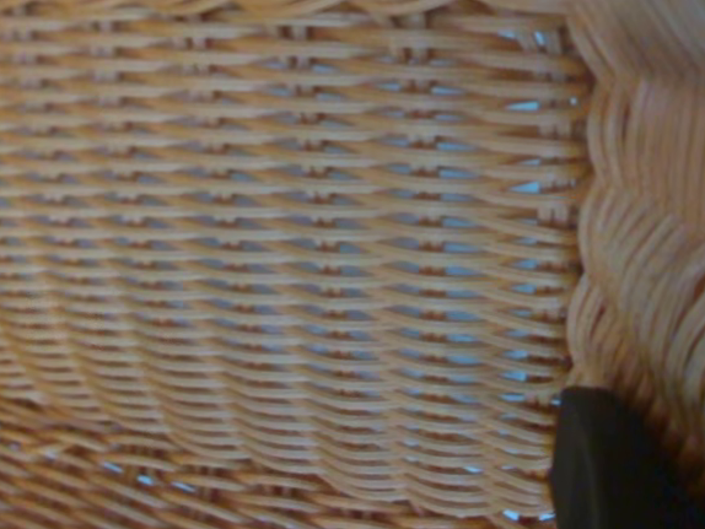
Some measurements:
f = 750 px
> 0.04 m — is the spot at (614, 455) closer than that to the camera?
No
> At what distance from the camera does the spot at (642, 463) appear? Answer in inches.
About 4.0 in
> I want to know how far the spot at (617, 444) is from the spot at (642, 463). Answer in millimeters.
About 5 mm
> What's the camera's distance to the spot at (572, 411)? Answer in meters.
About 0.118 m
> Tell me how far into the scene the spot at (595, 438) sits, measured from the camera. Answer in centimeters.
About 10.8 cm
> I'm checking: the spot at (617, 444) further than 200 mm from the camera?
No
